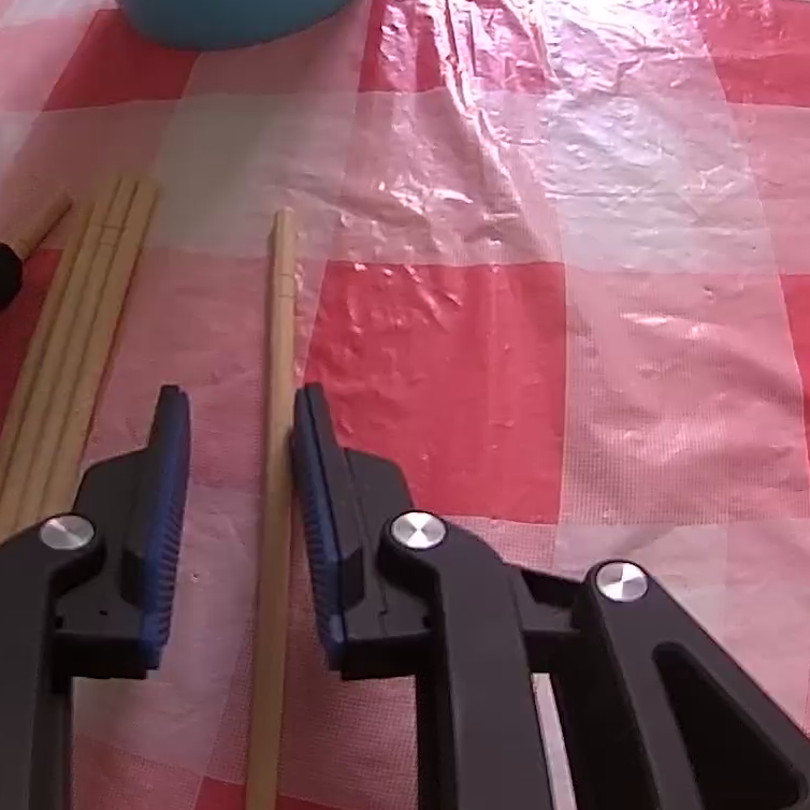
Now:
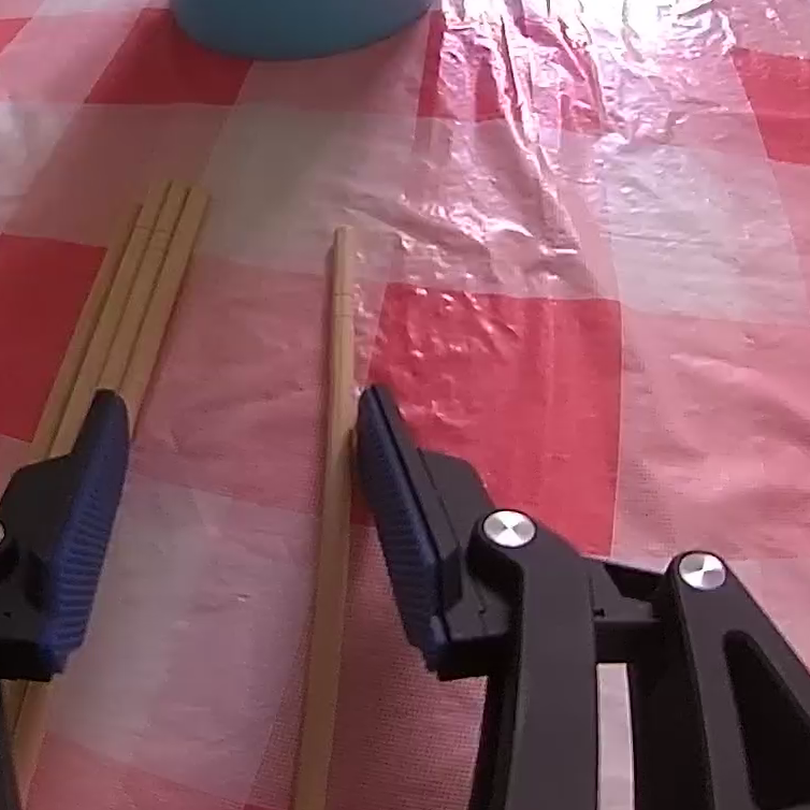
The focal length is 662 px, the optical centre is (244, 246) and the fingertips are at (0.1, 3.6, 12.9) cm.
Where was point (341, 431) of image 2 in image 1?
[282, 412]
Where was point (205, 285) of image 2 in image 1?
[154, 275]
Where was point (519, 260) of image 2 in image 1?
[460, 228]
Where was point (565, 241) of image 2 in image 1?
[507, 204]
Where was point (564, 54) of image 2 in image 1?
[508, 14]
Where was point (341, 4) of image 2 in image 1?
out of view
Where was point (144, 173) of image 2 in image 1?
[98, 172]
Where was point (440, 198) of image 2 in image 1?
[381, 171]
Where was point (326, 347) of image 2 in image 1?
[267, 329]
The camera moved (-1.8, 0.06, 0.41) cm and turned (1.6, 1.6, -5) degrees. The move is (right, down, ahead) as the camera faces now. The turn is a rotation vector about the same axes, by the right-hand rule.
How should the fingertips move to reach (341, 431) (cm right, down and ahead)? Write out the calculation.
Match in image 1: (282, 412)
Lens distortion: small
Corrected for the turn = (282, 412) rotated by (-1.6, -1.6, 5) degrees = (248, 434)
Parallax in x = 248 - 341 = -93 px
Pixels from centre = 248 - 244 = 4 px
Depth = (focal length * move right - pixels from centre * move ahead) / parallax = (662 * (-1.8) - 4 * 0.41) / (-93) = (-1191.6 - 1.64) / (-93) = -1193.24 / (-93) = 12.8 cm
Right of the camera = (x - centre x) * depth / focal length = (341 - 244) * 12.8 / 662 = 1.9 cm
Down from the camera = (y - centre y) * depth / focal length = (431 - 246) * 12.8 / 662 = 3.6 cm
From the fingertips = (right, down, depth) - fingertips = (1.9, 3.6, 12.8) - (0.1, 3.6, 12.9) = (1.8, 0.0, -0.1) cm
Is that point where the fingertips would close? yes
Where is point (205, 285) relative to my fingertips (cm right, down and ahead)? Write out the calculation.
Match in image 1: (154, 275)
Lens distortion: small
Corrected for the turn = (154, 275) rotated by (-1.6, -1.6, 5) degrees = (132, 285)
Parallax in x = 132 - 205 = -73 px
Pixels from centre = 132 - 244 = -112 px
Depth = (focal length * move right - pixels from centre * move ahead) / parallax = (662 * (-1.8) - (-112) * 0.41) / (-73) = (-1191.6 - (-45.92)) / (-73) = -1145.68 / (-73) = 15.7 cm
Right of the camera = (x - centre x) * depth / focal length = (205 - 244) * 15.7 / 662 = -0.9 cm
Down from the camera = (y - centre y) * depth / focal length = (285 - 246) * 15.7 / 662 = 0.9 cm
From the fingertips = (right, down, depth) - fingertips = (-0.9, 0.9, 15.7) - (0.1, 3.6, 12.9) = (-1.0, -2.7, 2.8) cm
Is that point where the fingertips would close? no
